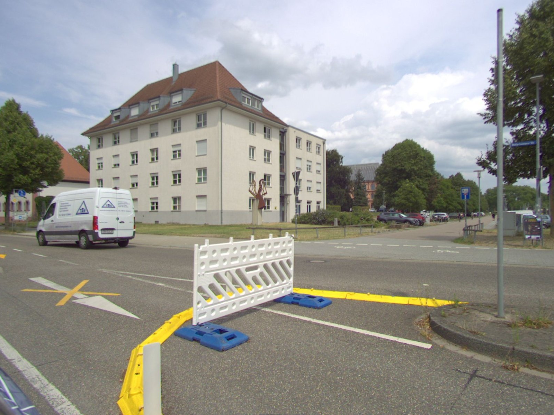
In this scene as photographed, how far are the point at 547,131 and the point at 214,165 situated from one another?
25.2 meters

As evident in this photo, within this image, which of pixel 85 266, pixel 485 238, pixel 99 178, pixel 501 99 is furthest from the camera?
pixel 99 178

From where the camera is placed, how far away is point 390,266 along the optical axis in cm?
942

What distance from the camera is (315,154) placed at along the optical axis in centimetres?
4979

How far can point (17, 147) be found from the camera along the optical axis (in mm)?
28407

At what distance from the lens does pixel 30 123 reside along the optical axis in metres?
30.8

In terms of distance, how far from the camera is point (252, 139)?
123 feet

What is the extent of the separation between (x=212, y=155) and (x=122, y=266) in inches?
969

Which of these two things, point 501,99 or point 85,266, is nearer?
point 501,99

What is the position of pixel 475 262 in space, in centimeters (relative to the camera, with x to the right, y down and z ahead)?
(594, 159, 1038)

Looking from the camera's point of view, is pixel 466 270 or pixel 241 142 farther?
pixel 241 142

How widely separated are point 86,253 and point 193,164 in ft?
72.8

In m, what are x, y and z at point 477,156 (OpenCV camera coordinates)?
(10.66, -2.61, 18.41)

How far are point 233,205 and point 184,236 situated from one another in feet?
41.9

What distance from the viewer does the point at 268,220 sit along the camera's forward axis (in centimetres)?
3966

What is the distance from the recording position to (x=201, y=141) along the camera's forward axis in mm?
34455

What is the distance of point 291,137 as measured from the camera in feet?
145

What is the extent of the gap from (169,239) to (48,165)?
1777 centimetres

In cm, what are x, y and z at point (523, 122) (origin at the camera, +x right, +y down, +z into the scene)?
(1172, -395, 1657)

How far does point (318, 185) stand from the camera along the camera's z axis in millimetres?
50632

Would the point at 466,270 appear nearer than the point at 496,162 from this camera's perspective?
Yes

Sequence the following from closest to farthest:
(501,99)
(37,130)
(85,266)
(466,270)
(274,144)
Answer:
(501,99), (466,270), (85,266), (37,130), (274,144)

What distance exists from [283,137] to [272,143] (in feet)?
13.9
